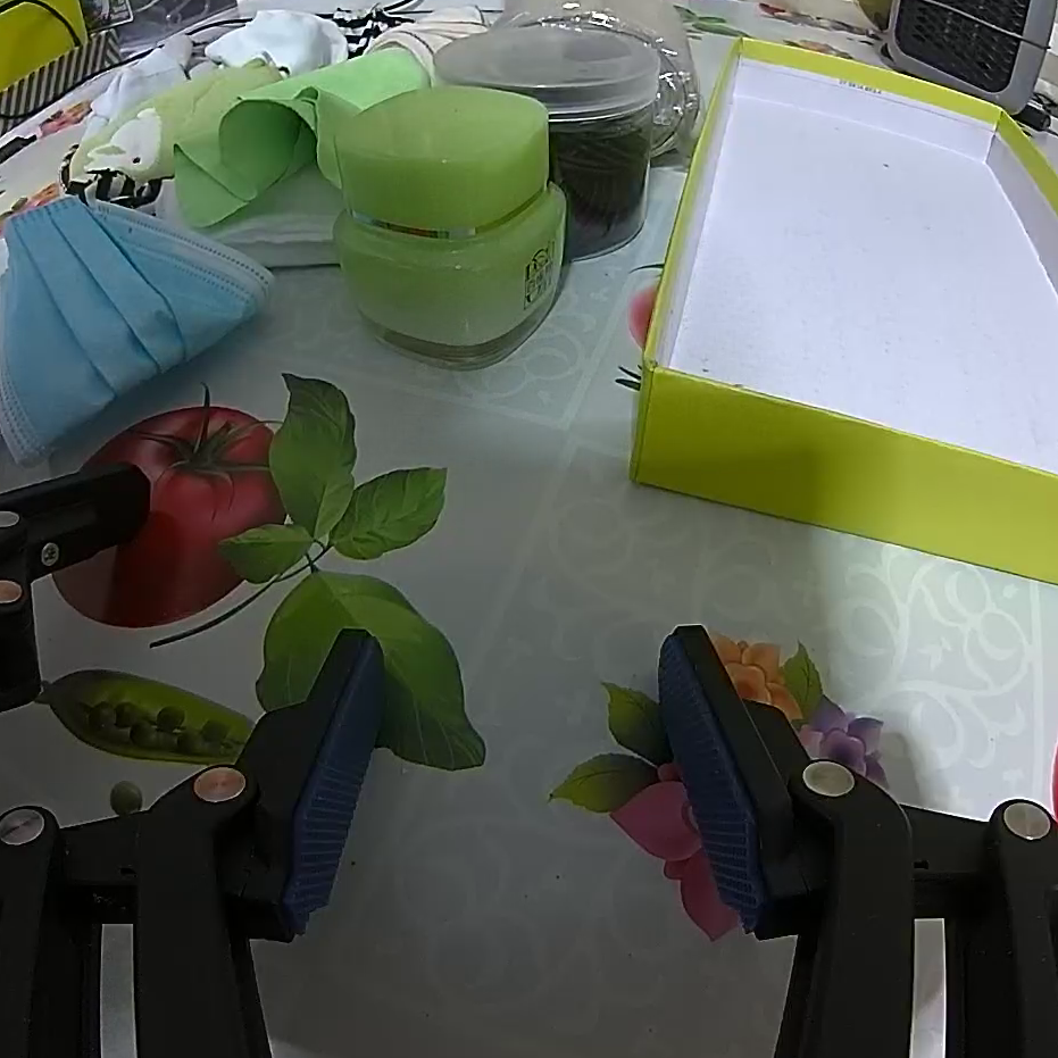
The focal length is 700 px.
Q: Check whether the green jar @ (452, 210) measures more than 0.11 m from side to side.
[1] No
[2] Yes
A: 1
Q: Let me know the depth of the small grey heater @ (976, 0).
[1] 0.86 m
[2] 0.43 m
[3] 0.61 m
[4] 0.31 m
A: 4
Q: What's the z-distance of the yellow box @ (1021, 431) from the camera?
[1] 0.09 m
[2] 0.16 m
A: 2
Q: Can you tell how far the green jar @ (452, 210) is from the camera?
[1] 0.09 m
[2] 0.15 m
[3] 0.25 m
A: 2
